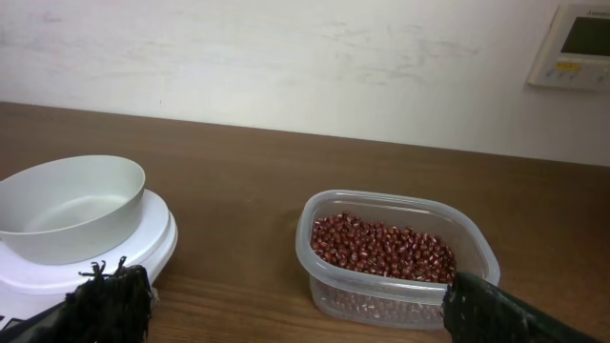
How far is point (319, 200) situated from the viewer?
0.30 meters

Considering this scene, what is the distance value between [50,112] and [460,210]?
0.78 meters

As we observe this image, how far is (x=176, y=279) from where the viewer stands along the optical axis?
11.65 inches

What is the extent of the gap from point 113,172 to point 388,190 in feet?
1.17

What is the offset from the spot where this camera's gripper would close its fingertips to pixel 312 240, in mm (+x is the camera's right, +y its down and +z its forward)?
(9, 27, 181)

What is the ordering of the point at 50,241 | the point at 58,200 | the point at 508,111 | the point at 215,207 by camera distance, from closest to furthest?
the point at 50,241 → the point at 58,200 → the point at 215,207 → the point at 508,111

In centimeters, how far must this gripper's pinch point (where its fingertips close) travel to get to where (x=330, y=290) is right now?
16.2

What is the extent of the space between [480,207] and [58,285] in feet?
1.63

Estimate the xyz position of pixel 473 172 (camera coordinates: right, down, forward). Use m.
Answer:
(0.297, 0.003, 0.536)

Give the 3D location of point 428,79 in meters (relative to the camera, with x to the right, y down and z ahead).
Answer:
(0.227, -0.165, 0.555)

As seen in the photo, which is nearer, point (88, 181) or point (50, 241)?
point (50, 241)

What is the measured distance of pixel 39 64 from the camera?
613mm

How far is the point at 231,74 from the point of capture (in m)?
0.59

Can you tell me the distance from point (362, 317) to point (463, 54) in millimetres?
480

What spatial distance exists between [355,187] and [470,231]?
0.668ft

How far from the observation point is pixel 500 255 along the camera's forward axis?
359 millimetres

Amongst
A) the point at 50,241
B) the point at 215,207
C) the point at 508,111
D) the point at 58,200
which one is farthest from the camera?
the point at 508,111

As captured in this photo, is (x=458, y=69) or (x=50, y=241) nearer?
(x=50, y=241)

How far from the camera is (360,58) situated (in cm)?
55.1

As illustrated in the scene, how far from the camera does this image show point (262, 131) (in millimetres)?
623

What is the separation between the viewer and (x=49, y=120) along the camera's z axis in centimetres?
59.0

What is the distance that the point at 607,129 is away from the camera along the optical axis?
1.857ft

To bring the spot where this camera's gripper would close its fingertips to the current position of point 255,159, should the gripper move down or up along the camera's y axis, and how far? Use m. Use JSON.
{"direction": "up", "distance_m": 0.054}

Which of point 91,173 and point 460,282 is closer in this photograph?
point 460,282

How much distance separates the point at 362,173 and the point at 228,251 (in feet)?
0.85

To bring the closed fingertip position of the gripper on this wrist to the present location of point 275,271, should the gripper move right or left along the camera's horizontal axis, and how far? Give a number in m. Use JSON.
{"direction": "left", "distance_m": 0.027}

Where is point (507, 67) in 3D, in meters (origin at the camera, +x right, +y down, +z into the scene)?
(0.357, -0.181, 0.533)
